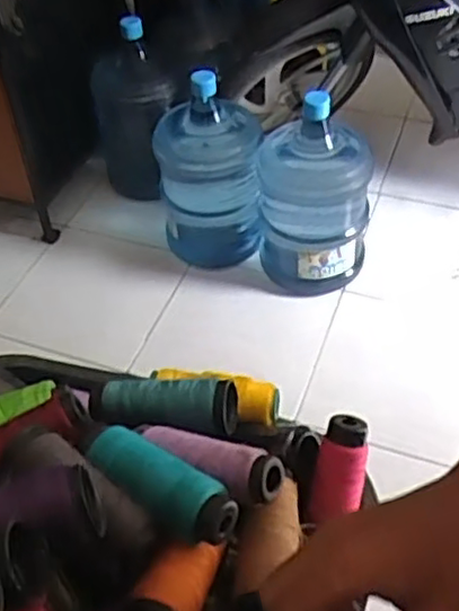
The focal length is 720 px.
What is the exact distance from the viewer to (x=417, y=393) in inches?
65.40

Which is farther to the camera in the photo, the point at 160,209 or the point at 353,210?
the point at 160,209

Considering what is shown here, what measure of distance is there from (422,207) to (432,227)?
0.08m

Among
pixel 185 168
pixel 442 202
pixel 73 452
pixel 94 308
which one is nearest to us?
pixel 73 452

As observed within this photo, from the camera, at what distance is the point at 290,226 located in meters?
1.70

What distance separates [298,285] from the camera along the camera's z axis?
1.78 meters

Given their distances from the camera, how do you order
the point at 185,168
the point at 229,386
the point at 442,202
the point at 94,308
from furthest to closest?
the point at 442,202 > the point at 94,308 > the point at 185,168 > the point at 229,386

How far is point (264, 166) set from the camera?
166.4cm

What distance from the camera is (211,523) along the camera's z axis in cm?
46.0

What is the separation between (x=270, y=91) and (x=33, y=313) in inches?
32.84

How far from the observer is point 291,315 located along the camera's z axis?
173.9 centimetres

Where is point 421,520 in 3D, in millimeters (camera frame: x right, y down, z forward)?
(93, 104, 356)

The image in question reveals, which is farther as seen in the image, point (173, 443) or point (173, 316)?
point (173, 316)

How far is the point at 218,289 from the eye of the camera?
1.76 m

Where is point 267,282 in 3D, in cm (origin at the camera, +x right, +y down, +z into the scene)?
(9.6, -5.9, 179.8)

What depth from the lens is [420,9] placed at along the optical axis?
1601mm

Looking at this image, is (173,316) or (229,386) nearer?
(229,386)

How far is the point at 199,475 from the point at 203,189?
1.25 metres

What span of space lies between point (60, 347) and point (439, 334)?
910 mm

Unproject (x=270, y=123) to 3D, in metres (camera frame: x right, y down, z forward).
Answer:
(0.115, -0.517, 2.012)

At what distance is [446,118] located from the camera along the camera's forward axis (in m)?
1.82

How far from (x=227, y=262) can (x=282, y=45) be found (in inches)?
21.21

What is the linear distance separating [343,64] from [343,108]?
350 millimetres
